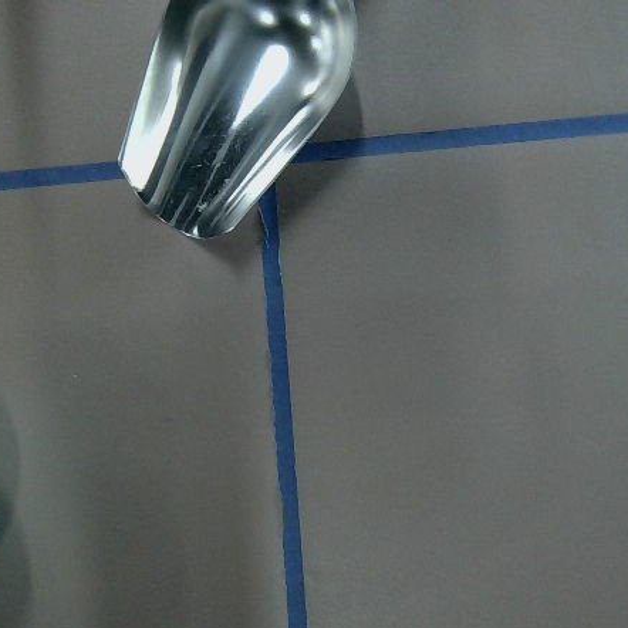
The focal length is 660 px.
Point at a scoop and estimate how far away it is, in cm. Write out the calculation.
Position in the image: (246, 77)
Edge pixels: (145, 77), (312, 131)
Apparent size = sqrt((312 - 145)**2 + (131 - 77)**2) = 176 px
Actual size ~ 9.0 cm
Depth = focal length * actual size / apparent size = 660 * 9.0 / 176 = 33.8 cm
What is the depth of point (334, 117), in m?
0.35
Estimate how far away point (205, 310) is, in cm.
35.7
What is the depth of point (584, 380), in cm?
34.5
